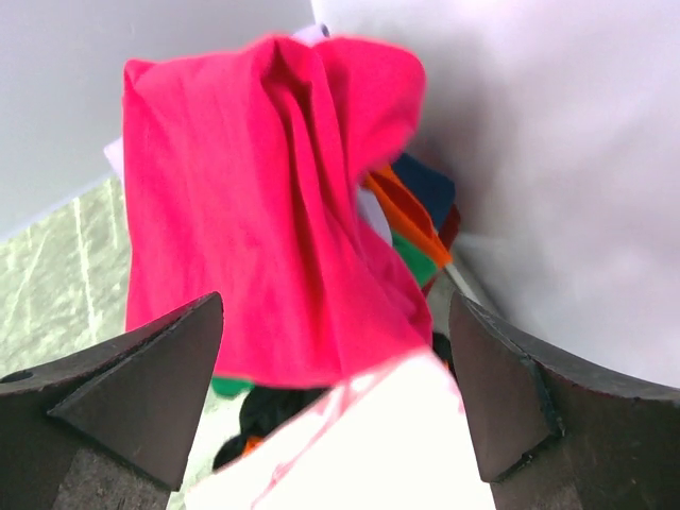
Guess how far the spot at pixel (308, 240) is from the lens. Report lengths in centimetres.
~21.3 cm.

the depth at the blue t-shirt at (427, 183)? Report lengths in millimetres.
~354 mm.

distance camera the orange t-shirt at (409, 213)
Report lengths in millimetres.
~317 mm.

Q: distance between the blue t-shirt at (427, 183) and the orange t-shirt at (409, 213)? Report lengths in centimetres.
~5.2 cm.

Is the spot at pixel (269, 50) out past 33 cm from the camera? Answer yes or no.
No.

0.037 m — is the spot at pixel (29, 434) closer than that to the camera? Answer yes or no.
No.

